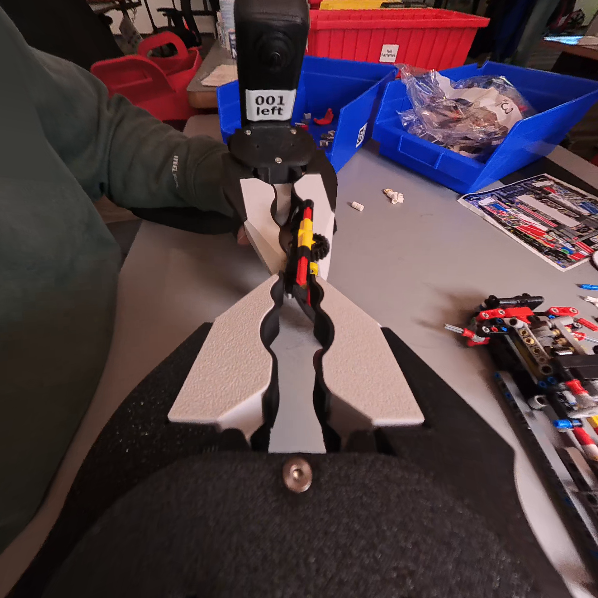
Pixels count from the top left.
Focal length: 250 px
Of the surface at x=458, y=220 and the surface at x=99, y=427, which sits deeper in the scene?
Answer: the surface at x=458, y=220
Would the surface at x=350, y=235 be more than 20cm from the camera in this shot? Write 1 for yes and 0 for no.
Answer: 1
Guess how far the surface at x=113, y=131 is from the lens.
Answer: 30cm
